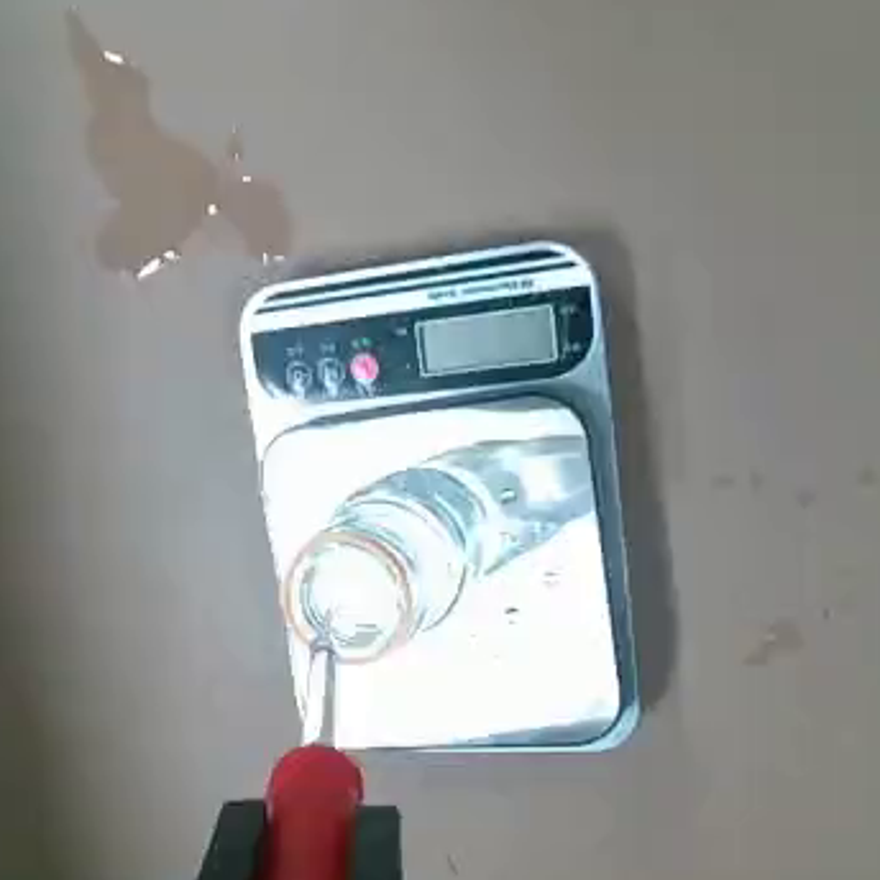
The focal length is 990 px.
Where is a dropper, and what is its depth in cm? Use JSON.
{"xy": [308, 873], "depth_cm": 13.5}
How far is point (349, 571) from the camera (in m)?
0.301
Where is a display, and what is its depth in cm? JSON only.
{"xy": [487, 344], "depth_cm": 38.5}
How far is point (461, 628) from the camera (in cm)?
40.0
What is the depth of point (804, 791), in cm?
40.5
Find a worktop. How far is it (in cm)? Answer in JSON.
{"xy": [876, 860], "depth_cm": 40.2}
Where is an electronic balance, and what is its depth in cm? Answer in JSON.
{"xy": [533, 681], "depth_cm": 39.6}
